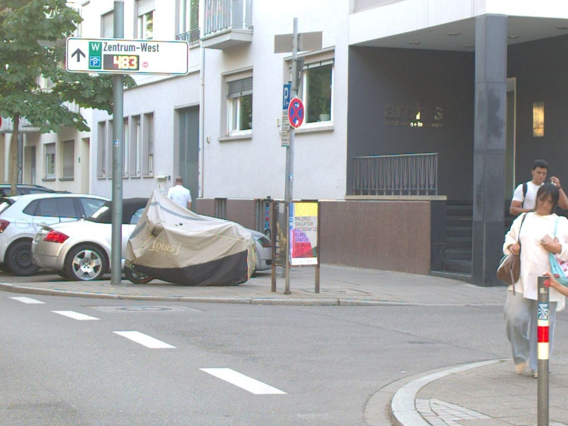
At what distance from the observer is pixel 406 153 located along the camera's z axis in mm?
28527

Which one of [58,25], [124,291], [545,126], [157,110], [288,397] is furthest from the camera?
[157,110]

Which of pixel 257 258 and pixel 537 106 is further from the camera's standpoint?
pixel 537 106

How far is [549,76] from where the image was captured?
88.0ft

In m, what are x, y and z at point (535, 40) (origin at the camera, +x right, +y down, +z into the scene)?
(4.33, -2.95, 26.90)

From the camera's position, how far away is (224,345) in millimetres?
14464

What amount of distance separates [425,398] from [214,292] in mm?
10707

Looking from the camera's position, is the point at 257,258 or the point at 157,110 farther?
the point at 157,110

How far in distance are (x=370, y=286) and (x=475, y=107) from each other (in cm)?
713

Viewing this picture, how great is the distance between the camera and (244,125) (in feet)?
116

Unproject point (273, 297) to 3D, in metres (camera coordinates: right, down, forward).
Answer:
(-0.14, 1.12, 20.58)

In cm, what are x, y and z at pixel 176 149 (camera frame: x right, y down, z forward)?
(-281, -166, 4054)

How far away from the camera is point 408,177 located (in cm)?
2663

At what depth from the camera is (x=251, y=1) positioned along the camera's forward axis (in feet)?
115

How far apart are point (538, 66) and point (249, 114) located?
9.63m

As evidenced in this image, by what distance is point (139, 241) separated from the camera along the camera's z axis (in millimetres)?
24800

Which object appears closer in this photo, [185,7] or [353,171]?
[353,171]

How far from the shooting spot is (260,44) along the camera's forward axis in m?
33.7

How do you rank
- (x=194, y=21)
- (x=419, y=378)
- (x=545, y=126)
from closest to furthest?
(x=419, y=378) → (x=545, y=126) → (x=194, y=21)

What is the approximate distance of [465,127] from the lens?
28903 mm

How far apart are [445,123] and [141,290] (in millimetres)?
9022

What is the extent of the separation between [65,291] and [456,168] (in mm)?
9468

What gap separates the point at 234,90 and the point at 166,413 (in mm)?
25532
